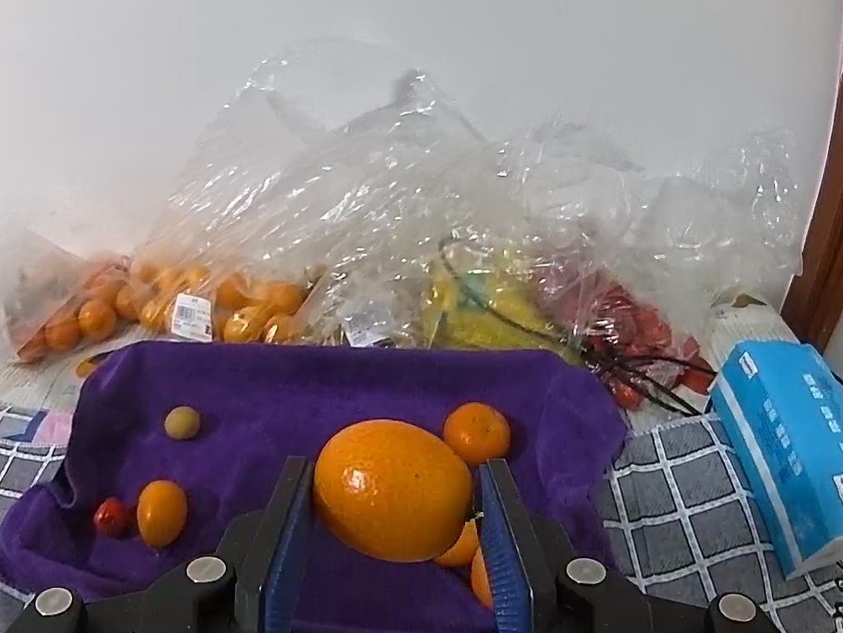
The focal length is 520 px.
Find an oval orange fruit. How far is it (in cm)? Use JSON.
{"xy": [388, 487], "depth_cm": 10.7}
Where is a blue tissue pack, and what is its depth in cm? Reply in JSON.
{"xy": [822, 491], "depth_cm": 21.0}
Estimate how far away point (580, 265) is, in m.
0.36
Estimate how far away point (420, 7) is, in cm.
35.8
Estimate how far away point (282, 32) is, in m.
0.37
